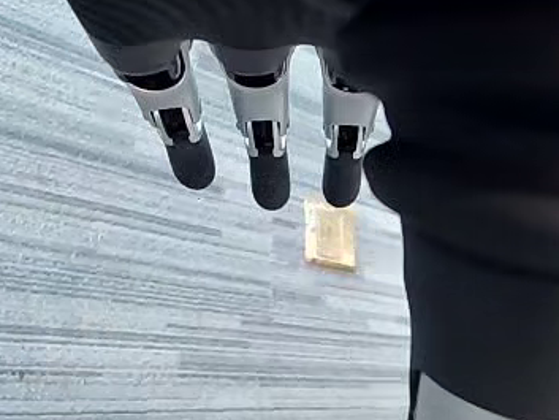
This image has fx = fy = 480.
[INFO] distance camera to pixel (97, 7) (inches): 3.6
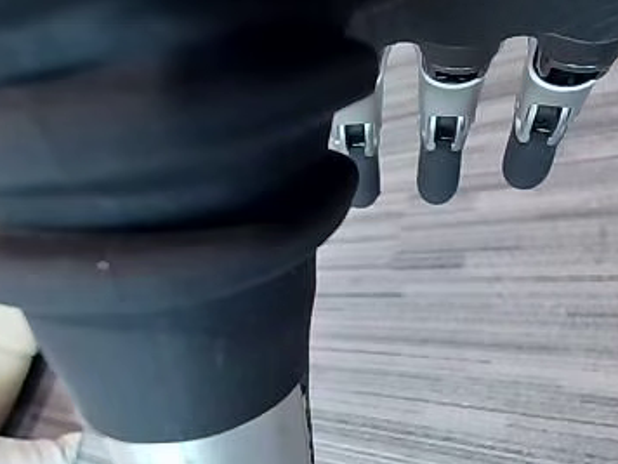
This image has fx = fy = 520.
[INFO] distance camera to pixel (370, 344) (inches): 29.8
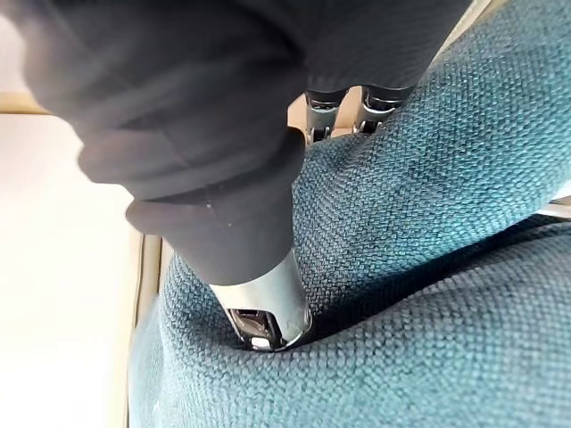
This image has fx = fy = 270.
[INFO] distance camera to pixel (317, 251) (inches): 3.4
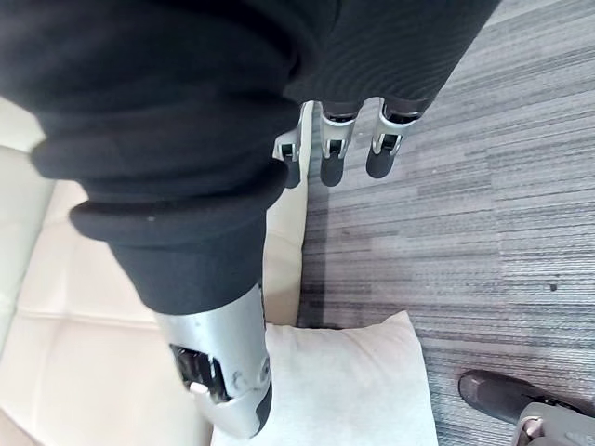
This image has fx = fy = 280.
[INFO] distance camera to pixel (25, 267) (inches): 27.4
